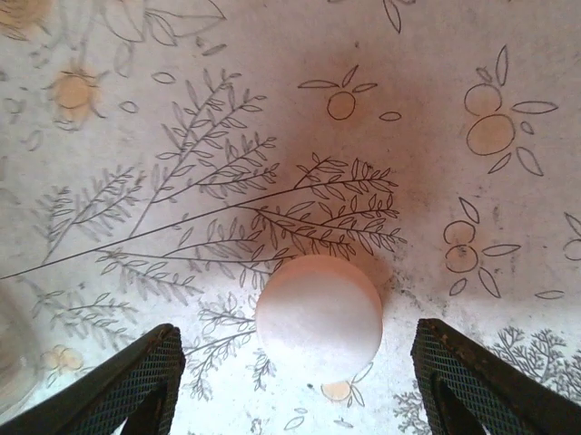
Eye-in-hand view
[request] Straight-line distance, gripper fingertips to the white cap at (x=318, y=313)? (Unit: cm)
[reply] Approx. 0.9 cm.
